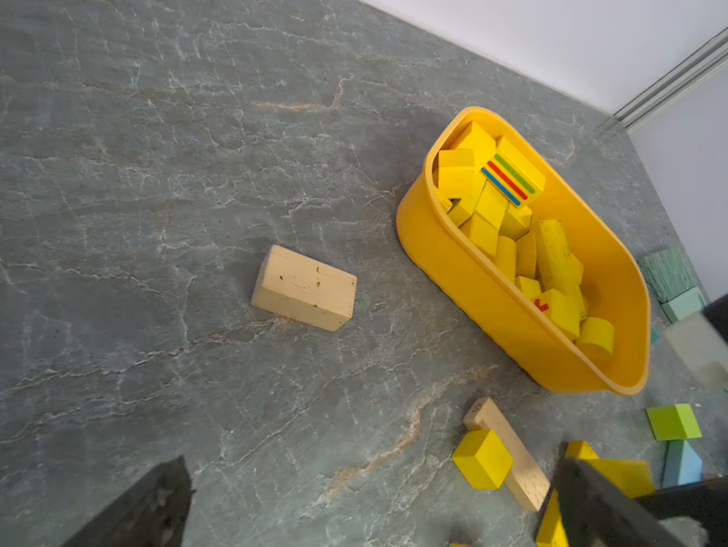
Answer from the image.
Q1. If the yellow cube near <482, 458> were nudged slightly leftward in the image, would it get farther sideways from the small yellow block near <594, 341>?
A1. Yes.

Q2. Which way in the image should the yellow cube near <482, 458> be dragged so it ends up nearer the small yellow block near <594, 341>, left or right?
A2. Right.

